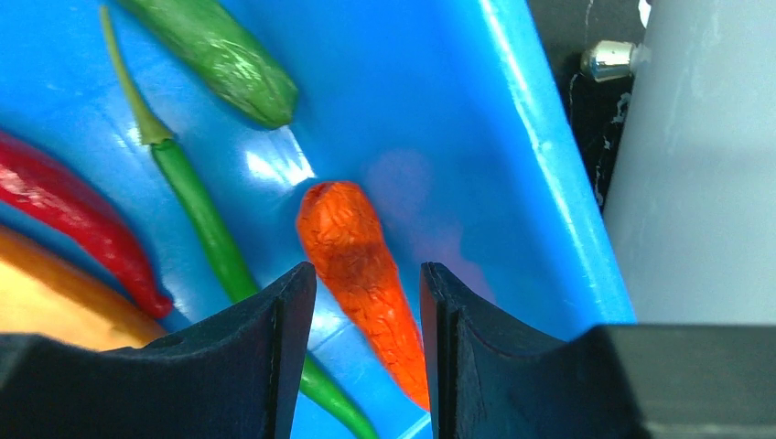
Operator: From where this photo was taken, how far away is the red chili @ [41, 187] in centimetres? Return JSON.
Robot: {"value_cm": 13.4}
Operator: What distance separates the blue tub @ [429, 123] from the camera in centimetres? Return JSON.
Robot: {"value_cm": 10.6}
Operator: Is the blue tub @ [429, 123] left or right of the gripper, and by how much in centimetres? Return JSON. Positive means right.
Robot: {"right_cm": 1.9}
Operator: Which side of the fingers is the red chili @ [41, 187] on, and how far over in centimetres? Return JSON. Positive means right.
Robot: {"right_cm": -11.0}
